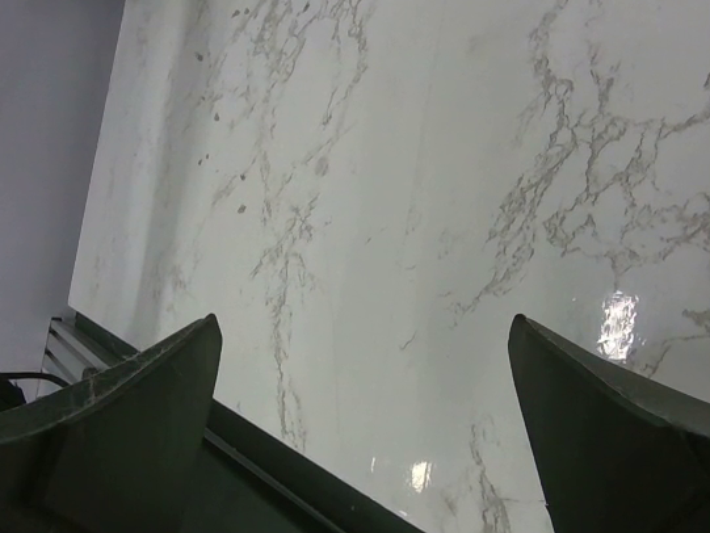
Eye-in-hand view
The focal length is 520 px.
Question: Does the spot at (587, 452) appear deeper in the image than the spot at (432, 317)?
Options: Yes | No
Answer: No

Question: Roughly how far is the spot at (356, 440) from the spot at (484, 32) in the actual scene?
Options: 21.0 centimeters | 30.0 centimeters
Answer: 21.0 centimeters

Question: Give me the depth of the spot at (484, 32).
Options: 23.7 centimeters | 14.7 centimeters
Answer: 23.7 centimeters

Question: Measure the spot at (29, 453) to the spot at (587, 452), straight line.
Options: 5.8 centimeters | 9.2 centimeters
Answer: 9.2 centimeters

Question: What's the depth of the spot at (197, 528) in this frame?
Options: 19.4 centimeters | 10.5 centimeters | 35.9 centimeters
Answer: 35.9 centimeters

Question: Guess how far the spot at (29, 453) is from the lens.
Options: 6.8 centimeters | 28.7 centimeters | 14.0 centimeters
Answer: 6.8 centimeters

Question: distance from the spot at (404, 403) to the spot at (432, 317)?
Options: 9.9 centimeters | 4.4 centimeters | 14.8 centimeters | 6.6 centimeters
Answer: 4.4 centimeters

